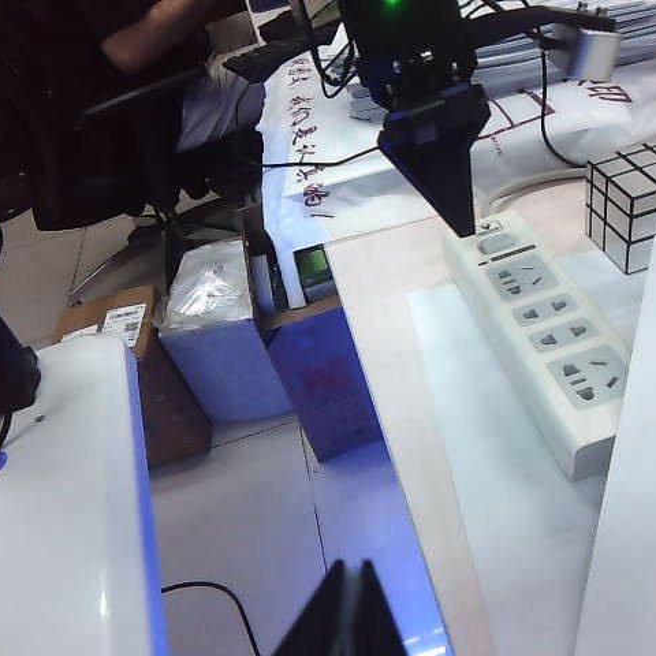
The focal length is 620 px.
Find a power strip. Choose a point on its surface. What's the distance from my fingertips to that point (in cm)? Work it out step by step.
Where the fingertips would meet: pixel (351, 568), depth ≈ 9.6 cm
Power strip: pixel (563, 356), depth ≈ 31.6 cm
Ahead = object depth - fingertip depth = 31.6 - 9.6 = 22.0 cm
Right of the fingertips ≈ 8.7 cm
Down from the fingertips ≈ -2.2 cm
Distance = √(ahead² + right² + down²) = √(22.0² + 8.7² + (-2.2)²) = 23.8 cm
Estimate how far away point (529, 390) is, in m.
0.318
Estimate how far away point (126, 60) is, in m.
1.267
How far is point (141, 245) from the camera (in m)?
1.841
